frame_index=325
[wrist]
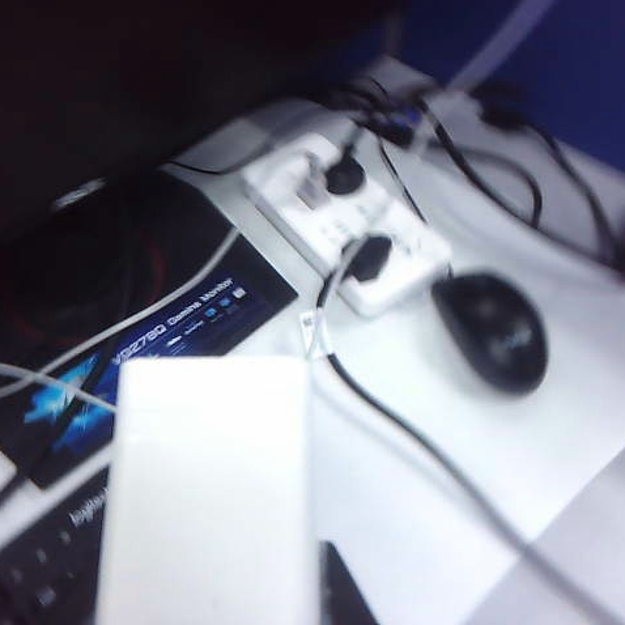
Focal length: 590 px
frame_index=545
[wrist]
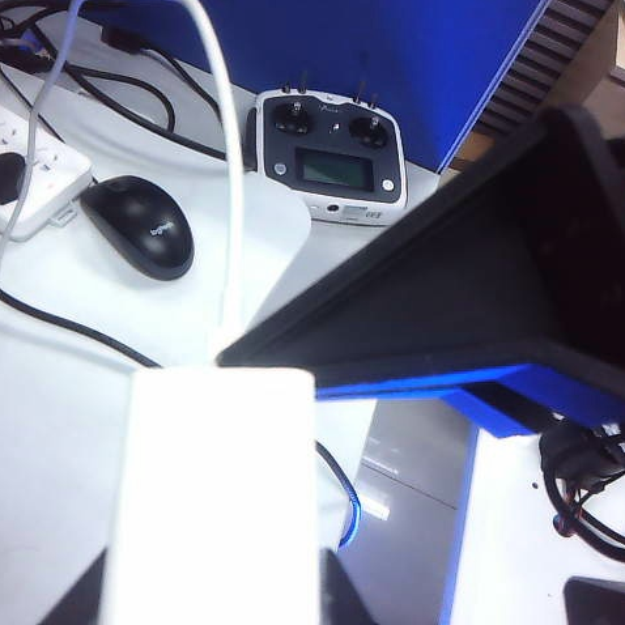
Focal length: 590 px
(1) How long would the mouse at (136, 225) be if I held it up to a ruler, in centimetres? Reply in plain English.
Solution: Maybe 10.1 cm.
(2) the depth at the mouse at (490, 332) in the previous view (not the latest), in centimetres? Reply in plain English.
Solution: The depth is 42.3 cm.
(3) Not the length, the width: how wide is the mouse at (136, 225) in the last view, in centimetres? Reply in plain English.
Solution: That'd be about 6.1 cm.
